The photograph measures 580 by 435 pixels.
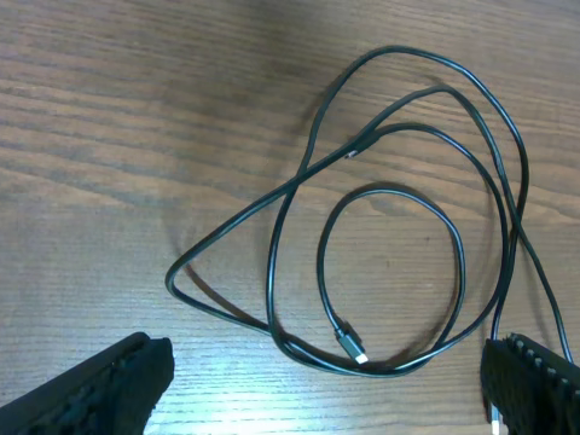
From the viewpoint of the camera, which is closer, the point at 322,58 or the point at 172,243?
the point at 172,243

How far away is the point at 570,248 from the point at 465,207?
114mm

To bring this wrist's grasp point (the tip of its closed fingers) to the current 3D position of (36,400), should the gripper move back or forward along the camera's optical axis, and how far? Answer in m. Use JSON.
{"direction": "back", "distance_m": 0.028}

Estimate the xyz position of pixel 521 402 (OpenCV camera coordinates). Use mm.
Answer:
(46, 37, 73)

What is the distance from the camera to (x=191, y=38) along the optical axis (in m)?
0.27

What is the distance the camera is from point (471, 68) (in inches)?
12.28

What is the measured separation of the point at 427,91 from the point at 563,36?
6.27 inches

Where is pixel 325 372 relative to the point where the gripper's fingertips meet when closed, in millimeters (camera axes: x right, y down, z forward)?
(17, 76, 182)

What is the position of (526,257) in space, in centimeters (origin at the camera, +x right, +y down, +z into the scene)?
(20.0, 3.4, 31.2)

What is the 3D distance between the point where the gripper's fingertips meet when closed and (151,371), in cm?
3.9

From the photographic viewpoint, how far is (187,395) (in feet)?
0.85

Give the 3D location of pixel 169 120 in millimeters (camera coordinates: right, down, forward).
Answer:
(-78, -64, 266)

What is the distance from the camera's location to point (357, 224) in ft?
0.94

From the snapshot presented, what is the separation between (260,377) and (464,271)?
6.89 inches

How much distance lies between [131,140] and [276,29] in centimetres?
12.7

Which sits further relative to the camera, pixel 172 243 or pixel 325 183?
pixel 325 183

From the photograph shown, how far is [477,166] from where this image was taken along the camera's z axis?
0.31m

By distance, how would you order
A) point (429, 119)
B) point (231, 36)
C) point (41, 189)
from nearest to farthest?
point (41, 189), point (231, 36), point (429, 119)

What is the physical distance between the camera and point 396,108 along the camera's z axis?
11.62 inches

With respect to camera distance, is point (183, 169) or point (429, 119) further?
point (429, 119)

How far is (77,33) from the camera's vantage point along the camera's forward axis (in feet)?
0.85

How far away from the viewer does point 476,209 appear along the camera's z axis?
1.002 feet

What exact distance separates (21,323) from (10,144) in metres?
0.11

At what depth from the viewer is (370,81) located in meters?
0.29

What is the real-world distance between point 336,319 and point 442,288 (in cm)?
9.0

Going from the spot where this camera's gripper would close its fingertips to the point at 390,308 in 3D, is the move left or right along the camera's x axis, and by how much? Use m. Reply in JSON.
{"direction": "right", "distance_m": 0.067}

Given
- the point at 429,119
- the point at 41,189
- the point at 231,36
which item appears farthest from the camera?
the point at 429,119
